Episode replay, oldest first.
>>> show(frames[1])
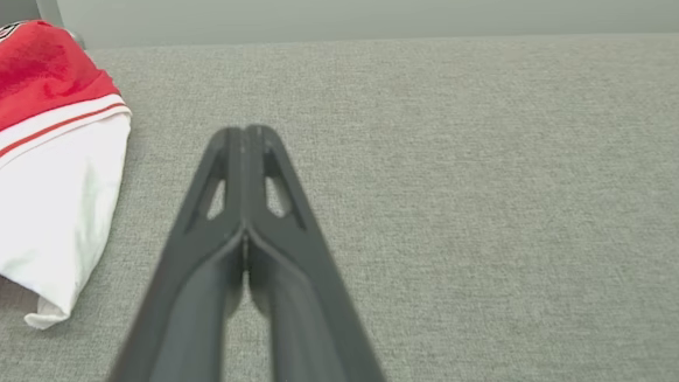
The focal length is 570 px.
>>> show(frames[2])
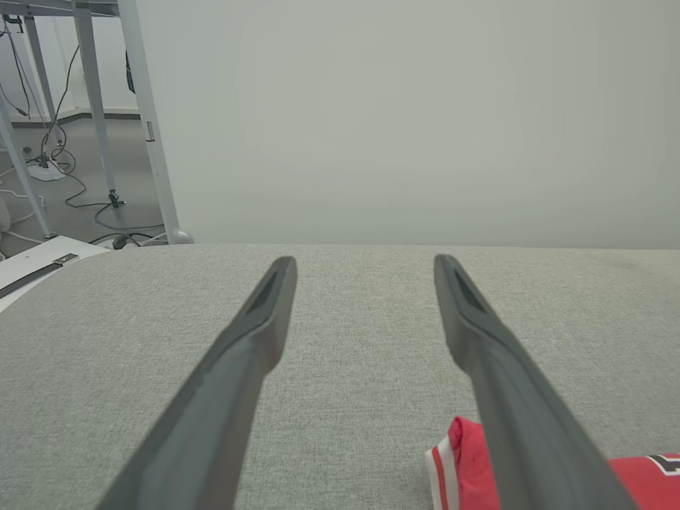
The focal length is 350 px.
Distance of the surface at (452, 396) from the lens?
23.3 cm.
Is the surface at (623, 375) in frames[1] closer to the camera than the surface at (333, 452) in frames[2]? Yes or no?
No.
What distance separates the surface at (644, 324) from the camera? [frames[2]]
30.1 cm.
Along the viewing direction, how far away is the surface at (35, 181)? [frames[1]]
25.2 cm.
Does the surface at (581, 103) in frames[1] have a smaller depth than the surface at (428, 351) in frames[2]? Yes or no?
No.
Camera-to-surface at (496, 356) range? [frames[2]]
7.4 cm.
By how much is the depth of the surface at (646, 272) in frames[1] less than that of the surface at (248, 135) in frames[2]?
27.3 cm.
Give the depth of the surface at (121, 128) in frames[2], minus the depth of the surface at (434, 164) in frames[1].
184.4 cm.
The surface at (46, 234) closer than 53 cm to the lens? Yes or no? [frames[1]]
Yes.
